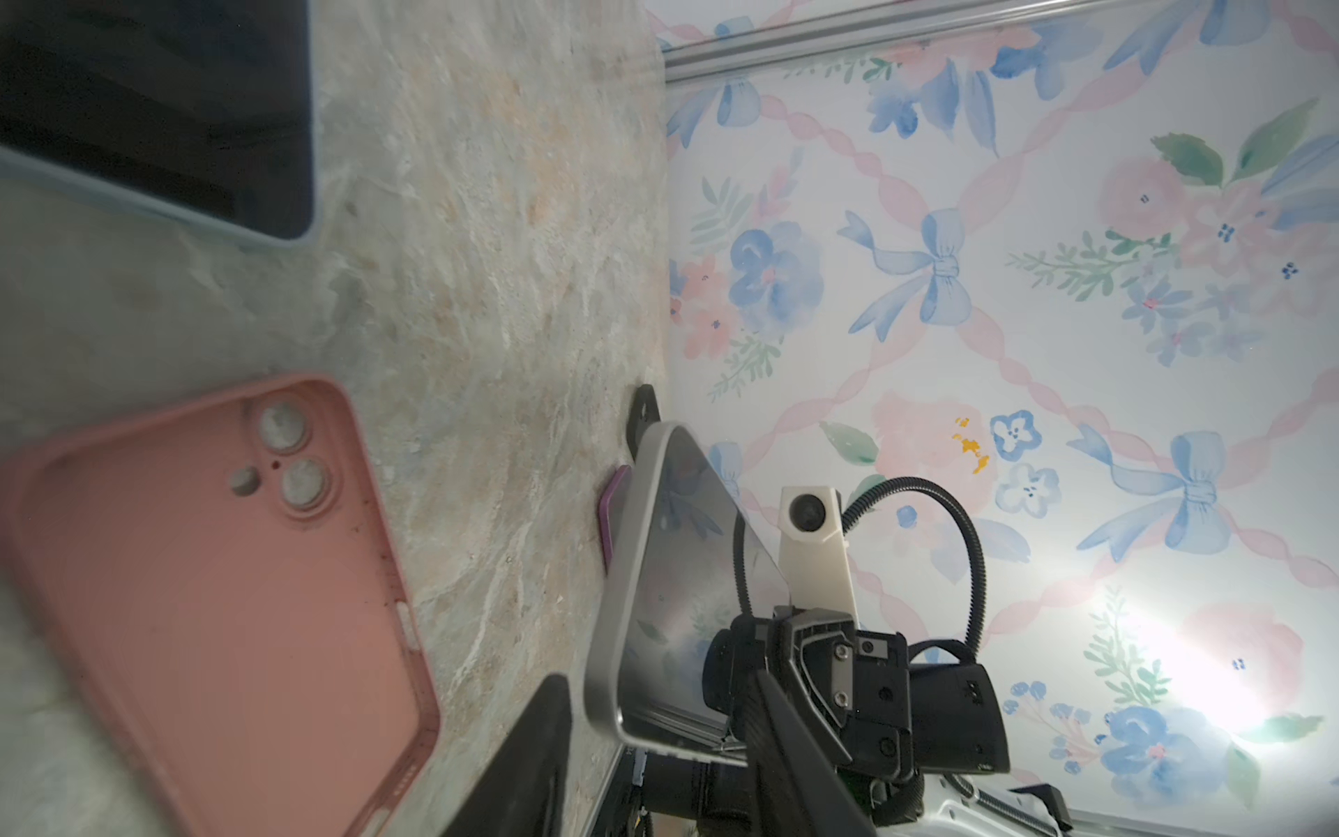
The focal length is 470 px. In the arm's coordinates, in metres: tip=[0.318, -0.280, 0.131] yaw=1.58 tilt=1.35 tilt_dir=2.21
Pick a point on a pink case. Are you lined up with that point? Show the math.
Pink case: at (220, 612)
Spot straight below the gripper: (632, 697)
Gap right in the image ≈ -0.001 m
Gap up in the image ≈ 0.010 m
Image right, in the arm's axes = (cos(yaw), sin(yaw)) = (cos(1.58), sin(1.58)) = (-0.009, 1.000)
Image up, in the arm's axes = (-sin(yaw), cos(yaw)) = (-1.000, -0.009)
Move = gap right × image right + gap up × image up = -0.001 × (-0.009, 1.000) + 0.010 × (-1.000, -0.009) = (-0.010, -0.001) m
Target = tip + move = (0.318, -0.280) + (-0.010, -0.001) = (0.308, -0.281) m
Length of the move = √((-0.010)² + (-0.001)²) = 0.010 m
Lined up (within 0.02 m)? 0.010 < 0.02, so yes
